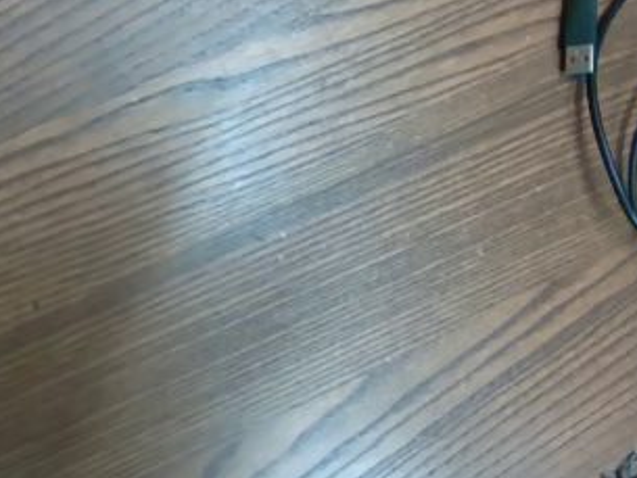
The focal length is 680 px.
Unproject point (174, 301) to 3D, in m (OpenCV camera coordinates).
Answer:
(-0.065, 0.028, 0.303)

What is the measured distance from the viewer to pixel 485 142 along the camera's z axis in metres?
0.33

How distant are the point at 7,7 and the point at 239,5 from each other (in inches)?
3.78

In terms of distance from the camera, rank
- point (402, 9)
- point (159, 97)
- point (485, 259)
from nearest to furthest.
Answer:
point (159, 97)
point (402, 9)
point (485, 259)

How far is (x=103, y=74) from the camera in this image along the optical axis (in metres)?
0.29

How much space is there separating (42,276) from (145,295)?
44 millimetres

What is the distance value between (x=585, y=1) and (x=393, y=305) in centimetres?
17.0

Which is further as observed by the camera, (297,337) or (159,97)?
(297,337)

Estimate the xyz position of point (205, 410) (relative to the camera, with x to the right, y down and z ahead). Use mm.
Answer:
(-53, 79, 311)

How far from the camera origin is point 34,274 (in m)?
0.29

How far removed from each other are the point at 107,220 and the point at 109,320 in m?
0.04

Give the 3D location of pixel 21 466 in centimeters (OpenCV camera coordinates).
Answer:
(-13.3, 10.2, 29.5)

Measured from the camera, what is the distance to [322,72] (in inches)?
12.16

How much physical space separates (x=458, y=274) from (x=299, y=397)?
97mm

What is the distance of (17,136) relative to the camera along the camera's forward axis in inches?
11.12

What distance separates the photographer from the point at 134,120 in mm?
292

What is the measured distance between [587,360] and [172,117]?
0.791 ft

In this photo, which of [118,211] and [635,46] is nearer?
[118,211]

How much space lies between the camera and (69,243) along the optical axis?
0.29 meters

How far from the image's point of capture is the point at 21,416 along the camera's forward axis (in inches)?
11.52

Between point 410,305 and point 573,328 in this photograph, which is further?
point 573,328

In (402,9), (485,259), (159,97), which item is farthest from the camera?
(485,259)

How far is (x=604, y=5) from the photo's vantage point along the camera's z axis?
337 millimetres
